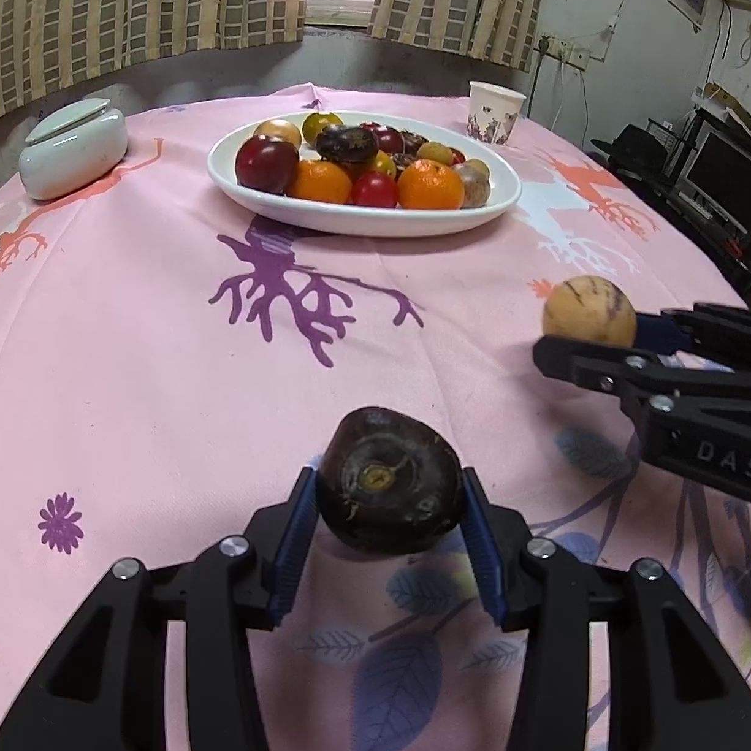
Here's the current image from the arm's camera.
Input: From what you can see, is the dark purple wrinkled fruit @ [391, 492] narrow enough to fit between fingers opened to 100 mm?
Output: Yep
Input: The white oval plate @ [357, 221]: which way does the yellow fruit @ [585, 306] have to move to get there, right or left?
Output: left
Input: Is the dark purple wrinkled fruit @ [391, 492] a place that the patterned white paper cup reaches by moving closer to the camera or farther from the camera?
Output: closer
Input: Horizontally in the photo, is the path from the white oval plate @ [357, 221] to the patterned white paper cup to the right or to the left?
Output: right
